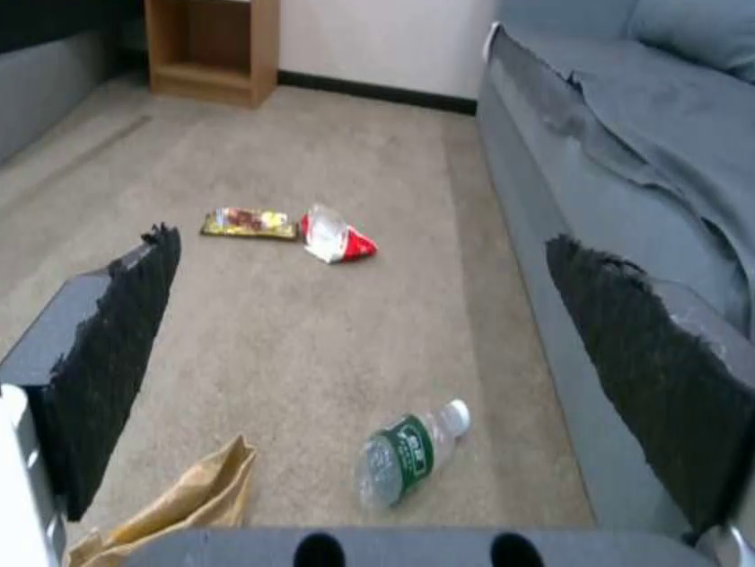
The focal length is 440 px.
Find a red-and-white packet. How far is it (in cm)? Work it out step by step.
Pixel: (331, 240)
Edge pixels: (302, 216), (357, 258)
Size in the image = sqrt((357 - 302)**2 + (258 - 216)**2) = 69 px
Physical size ~ 13.5 cm
Depth = focal length * physical size / size in the image = 440 * 13.5 / 69 = 86.1 cm
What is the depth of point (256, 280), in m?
0.814
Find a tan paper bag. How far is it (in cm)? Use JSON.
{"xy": [208, 496], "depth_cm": 45.5}
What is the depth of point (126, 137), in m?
1.273
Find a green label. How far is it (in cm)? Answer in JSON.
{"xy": [409, 435], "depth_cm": 50.5}
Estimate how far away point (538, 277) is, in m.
0.789
